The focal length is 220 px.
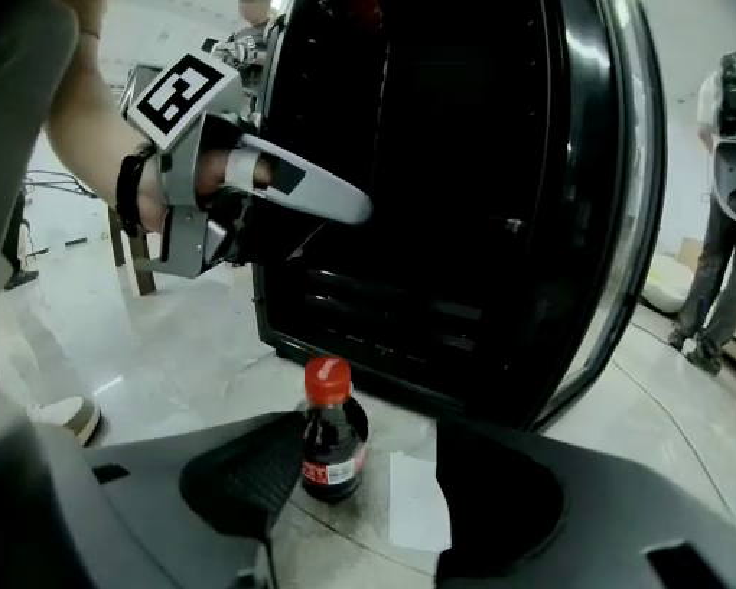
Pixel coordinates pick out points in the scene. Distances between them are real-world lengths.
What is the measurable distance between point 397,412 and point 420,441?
0.172 feet

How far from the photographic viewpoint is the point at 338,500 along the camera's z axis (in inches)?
6.42

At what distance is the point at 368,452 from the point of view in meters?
0.223

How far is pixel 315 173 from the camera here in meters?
0.126

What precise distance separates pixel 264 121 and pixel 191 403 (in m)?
0.412

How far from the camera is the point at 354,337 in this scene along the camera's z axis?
0.345 m

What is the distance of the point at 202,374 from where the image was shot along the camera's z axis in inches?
12.16

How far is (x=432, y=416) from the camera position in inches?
10.71

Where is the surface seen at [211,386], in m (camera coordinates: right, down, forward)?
(-0.252, 0.142, 0.291)

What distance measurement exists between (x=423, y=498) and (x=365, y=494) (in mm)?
62

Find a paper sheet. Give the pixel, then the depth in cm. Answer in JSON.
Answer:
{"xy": [417, 503], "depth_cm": 16.8}

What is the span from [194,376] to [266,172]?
0.363 meters

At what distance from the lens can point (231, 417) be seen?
24.6 cm

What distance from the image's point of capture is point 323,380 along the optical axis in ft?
0.401

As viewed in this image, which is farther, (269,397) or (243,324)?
(243,324)

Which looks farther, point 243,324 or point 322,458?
point 243,324

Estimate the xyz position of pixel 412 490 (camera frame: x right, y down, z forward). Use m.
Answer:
(0.046, 0.209, 0.181)
